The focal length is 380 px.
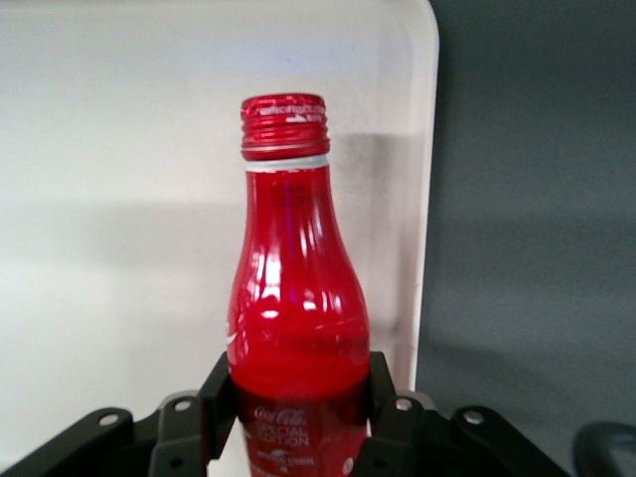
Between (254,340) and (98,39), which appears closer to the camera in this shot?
(254,340)

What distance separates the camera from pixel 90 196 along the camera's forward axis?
0.209 m

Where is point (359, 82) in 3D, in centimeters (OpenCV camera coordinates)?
(1.7, -7.4, 18.1)

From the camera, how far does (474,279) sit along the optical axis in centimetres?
18.5

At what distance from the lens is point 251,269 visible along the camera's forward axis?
12.3cm

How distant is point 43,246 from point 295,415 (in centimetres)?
18.7

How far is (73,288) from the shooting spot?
0.719 ft

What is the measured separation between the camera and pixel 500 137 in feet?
0.574

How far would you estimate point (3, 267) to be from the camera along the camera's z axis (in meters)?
0.224

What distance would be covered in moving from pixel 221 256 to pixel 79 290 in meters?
0.090

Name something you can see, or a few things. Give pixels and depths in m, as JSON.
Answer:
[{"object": "coke bottle", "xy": [294, 298], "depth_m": 0.118}]

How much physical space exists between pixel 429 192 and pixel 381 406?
10.7 centimetres

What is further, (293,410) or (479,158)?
(479,158)

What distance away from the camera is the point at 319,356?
0.390ft

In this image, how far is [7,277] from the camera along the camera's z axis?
224 mm

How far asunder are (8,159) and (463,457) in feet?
0.862

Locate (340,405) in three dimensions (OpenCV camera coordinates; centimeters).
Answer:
(0.6, 5.5, 12.5)

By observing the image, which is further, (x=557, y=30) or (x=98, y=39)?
(x=98, y=39)
